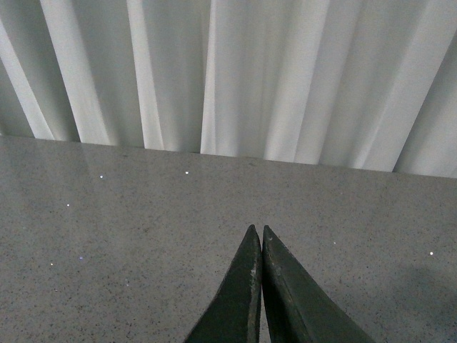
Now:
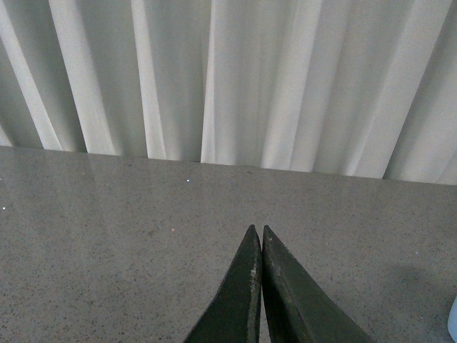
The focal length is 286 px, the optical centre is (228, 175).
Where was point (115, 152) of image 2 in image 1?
[109, 142]
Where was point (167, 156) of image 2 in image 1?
[165, 147]
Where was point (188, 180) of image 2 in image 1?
[186, 172]
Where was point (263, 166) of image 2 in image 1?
[266, 157]
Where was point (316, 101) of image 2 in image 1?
[325, 88]
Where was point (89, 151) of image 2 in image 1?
[82, 141]
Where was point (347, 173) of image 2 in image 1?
[355, 166]
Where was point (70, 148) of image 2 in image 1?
[62, 138]
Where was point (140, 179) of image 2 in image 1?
[136, 171]
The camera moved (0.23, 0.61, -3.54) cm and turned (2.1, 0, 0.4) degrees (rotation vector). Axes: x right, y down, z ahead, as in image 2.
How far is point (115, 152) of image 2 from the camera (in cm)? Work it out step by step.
Match in image 1: (109, 142)
Lens distortion: small
Without the rotation = (109, 142) rotated by (-2.1, 0, -0.4) degrees = (109, 153)
Parallax in x = 109 - 115 = -6 px, too small to triangulate
Depth by eye: about 71.0 cm
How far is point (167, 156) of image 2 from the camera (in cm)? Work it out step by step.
Match in image 1: (165, 147)
Lens distortion: small
Without the rotation = (165, 147) rotated by (-2.1, 0, -0.4) degrees = (165, 158)
Parallax in x = 165 - 167 = -2 px, too small to triangulate
Depth by eye: about 69.8 cm
